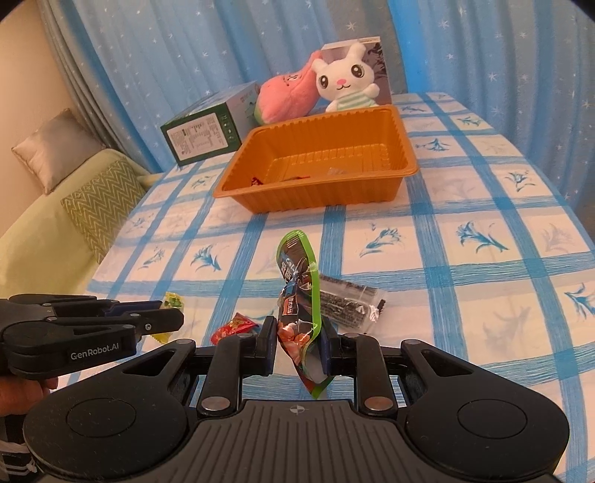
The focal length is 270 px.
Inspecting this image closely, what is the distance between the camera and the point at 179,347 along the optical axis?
0.09m

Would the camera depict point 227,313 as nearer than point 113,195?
Yes

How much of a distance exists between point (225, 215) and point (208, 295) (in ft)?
0.53

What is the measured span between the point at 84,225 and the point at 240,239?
110.5 centimetres

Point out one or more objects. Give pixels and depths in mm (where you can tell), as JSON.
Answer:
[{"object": "green-edged dark snack pouch", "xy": [299, 297], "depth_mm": 143}, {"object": "red candy", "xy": [232, 327]}]

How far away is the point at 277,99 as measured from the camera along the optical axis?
570mm

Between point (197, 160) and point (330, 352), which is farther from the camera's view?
point (197, 160)

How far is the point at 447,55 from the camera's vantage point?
542mm

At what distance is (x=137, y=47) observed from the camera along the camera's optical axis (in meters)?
0.81

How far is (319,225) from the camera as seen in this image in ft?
1.19

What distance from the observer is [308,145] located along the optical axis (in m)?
0.48

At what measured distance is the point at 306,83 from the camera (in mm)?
558

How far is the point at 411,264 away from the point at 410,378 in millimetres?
222

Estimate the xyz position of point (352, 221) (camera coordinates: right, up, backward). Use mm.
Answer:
(71, 46, -349)

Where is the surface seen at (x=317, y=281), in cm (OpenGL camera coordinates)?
(1.1, -1.3, -14.7)

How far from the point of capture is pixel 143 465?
0.03 meters

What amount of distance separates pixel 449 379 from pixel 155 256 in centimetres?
45.5

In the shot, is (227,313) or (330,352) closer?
(330,352)
